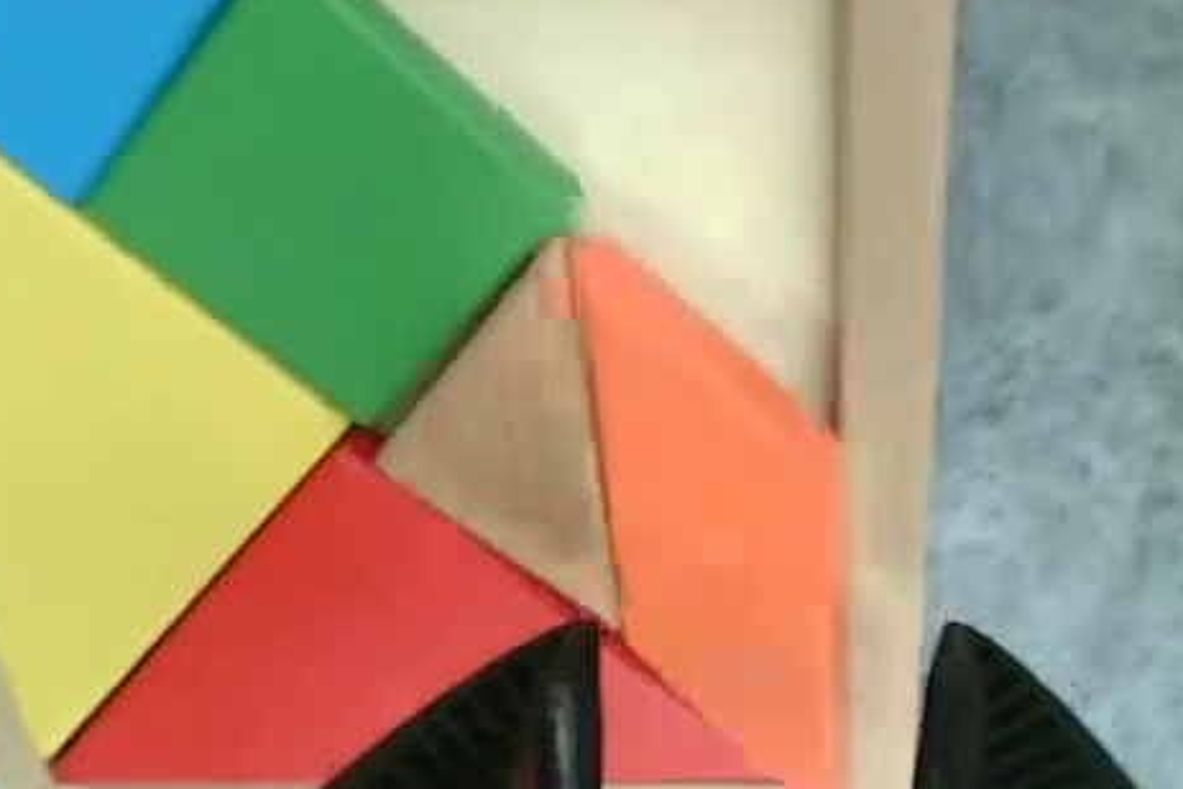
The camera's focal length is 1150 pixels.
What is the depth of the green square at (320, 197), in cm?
11.9
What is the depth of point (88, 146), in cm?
11.2
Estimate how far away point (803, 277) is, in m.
0.119
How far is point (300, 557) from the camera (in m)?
0.132
